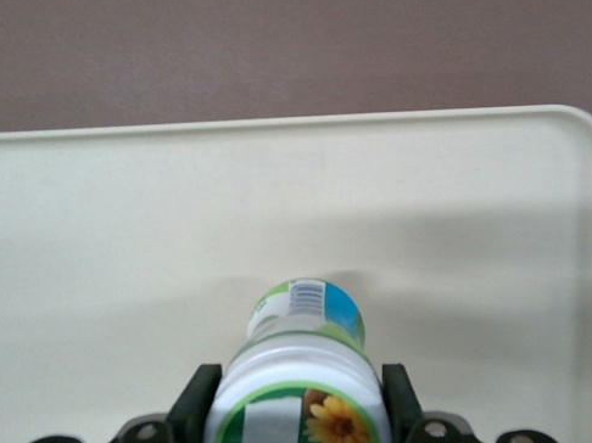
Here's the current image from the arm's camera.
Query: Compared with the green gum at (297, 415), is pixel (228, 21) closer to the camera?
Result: No.
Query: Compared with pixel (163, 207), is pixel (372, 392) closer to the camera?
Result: Yes.
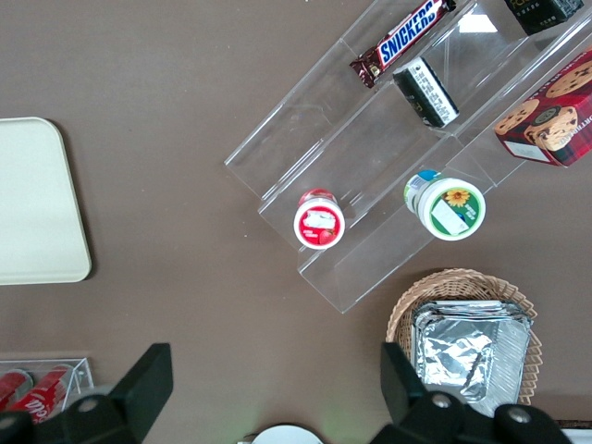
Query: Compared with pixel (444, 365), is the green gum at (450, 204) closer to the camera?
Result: Yes.
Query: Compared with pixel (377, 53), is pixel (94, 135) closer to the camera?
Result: No.
